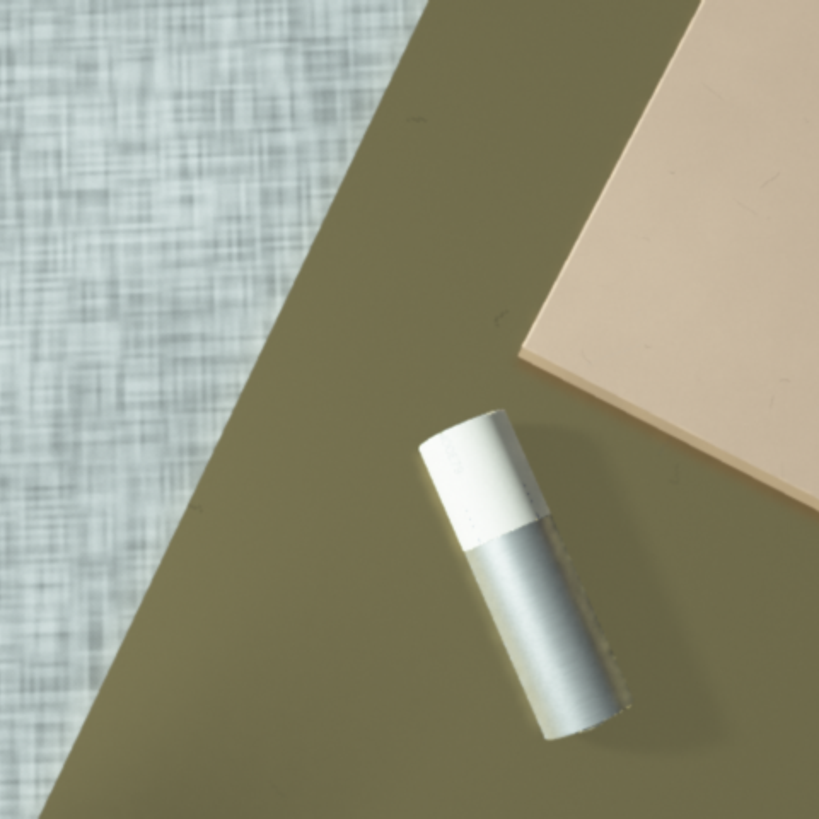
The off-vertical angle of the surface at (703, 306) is 90°.
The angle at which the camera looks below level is 83°.
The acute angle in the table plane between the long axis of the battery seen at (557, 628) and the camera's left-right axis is 67°.
